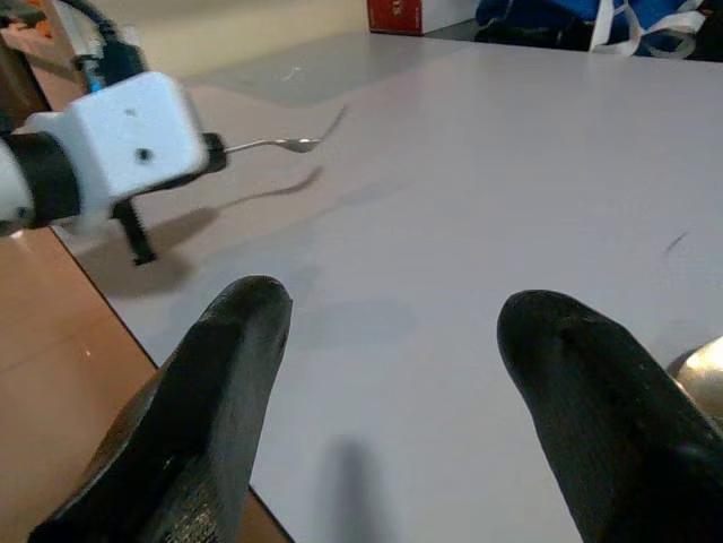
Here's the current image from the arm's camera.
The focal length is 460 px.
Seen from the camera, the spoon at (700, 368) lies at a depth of 18.1 centimeters.
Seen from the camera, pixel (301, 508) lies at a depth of 17.0 centimeters.
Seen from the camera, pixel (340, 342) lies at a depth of 23.4 centimeters.
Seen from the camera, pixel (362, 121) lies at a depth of 48.1 centimeters.
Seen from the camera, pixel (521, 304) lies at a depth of 9.3 centimeters.
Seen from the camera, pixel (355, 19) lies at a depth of 91.1 centimeters.
